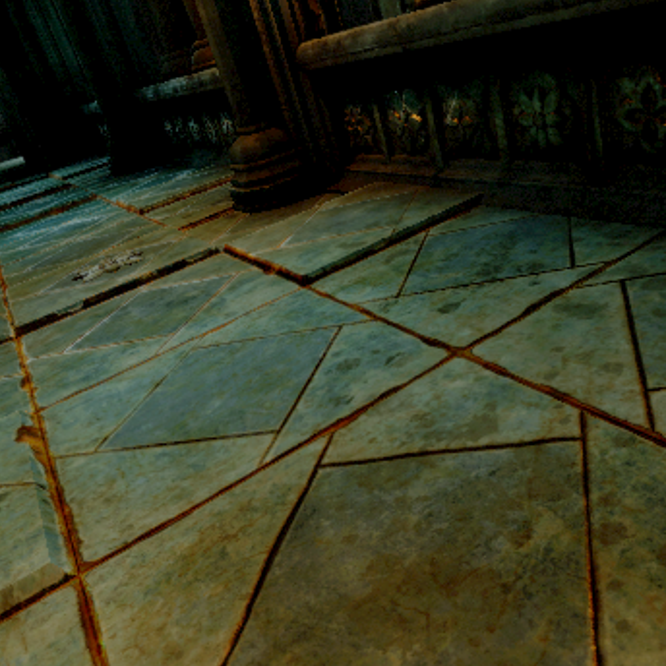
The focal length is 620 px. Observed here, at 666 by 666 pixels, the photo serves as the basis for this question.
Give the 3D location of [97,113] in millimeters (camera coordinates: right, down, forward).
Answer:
(-3374, -3175, 9249)

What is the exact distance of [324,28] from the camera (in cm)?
326

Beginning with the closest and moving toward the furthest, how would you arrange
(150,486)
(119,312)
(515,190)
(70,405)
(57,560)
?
(57,560) → (150,486) → (70,405) → (515,190) → (119,312)

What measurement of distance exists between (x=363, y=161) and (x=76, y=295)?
66.7 inches

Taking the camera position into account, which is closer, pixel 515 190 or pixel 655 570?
pixel 655 570

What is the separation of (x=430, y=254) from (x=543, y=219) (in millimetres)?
447

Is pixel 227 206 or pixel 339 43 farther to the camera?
pixel 227 206

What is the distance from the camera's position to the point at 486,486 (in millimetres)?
1141

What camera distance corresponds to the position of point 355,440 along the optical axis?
1.39 m

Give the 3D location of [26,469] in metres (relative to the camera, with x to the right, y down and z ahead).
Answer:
(-0.77, 0.35, 1.62)

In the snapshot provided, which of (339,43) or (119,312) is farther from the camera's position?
(339,43)

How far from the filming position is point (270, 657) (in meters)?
0.96

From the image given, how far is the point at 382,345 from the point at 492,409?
1.59ft

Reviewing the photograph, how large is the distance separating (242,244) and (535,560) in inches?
90.9

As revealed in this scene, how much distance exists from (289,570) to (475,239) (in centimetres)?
156

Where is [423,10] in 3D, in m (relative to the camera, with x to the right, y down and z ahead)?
(0.37, -1.29, 2.48)

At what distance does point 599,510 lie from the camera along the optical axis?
3.33ft

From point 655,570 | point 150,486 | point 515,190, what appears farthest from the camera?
point 515,190

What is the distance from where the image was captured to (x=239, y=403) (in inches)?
67.0

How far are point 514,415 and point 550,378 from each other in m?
0.15

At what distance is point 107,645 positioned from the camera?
1077 millimetres

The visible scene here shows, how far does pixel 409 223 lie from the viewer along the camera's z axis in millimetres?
2584

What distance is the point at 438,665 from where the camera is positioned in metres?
0.86
